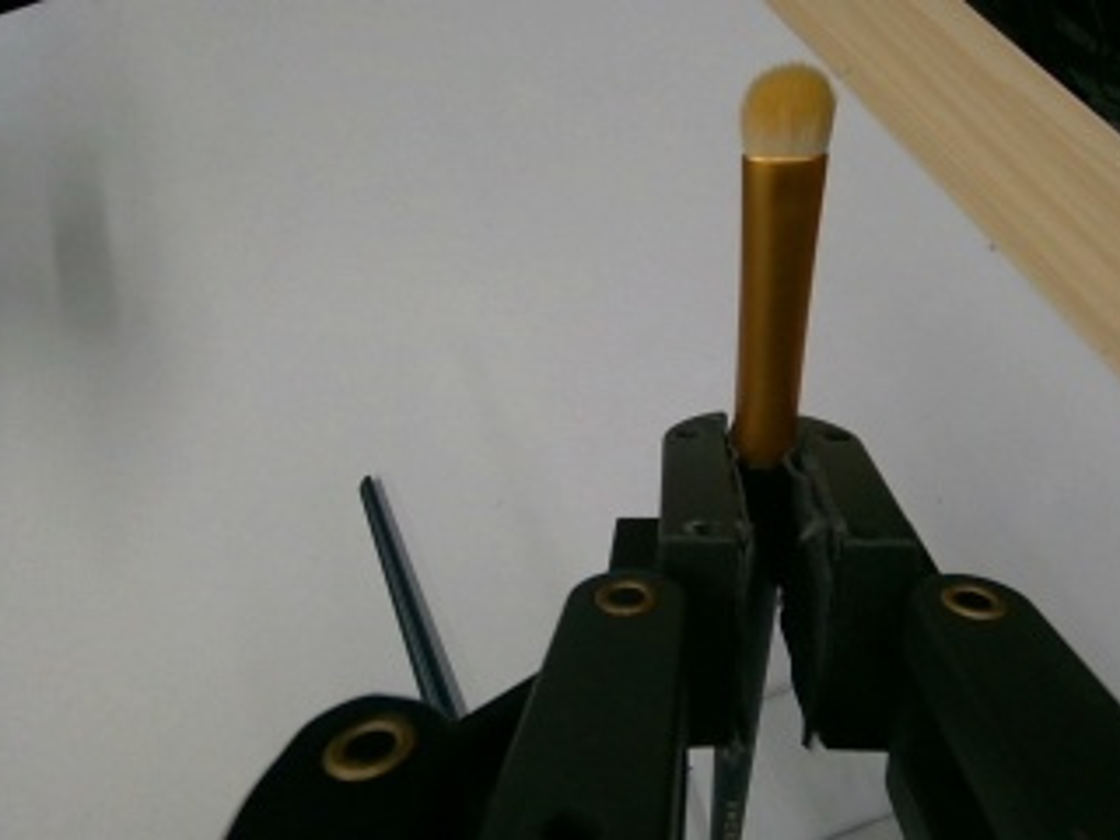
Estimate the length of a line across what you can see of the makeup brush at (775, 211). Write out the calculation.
True size ~ 4.9 cm
Opposite edges: (747, 463), (793, 63)
Apparent size = sqrt((793 - 747)**2 + (463 - 63)**2) = 403 px
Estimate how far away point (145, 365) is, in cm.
29.9
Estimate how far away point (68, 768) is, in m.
0.23
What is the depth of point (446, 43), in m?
0.37
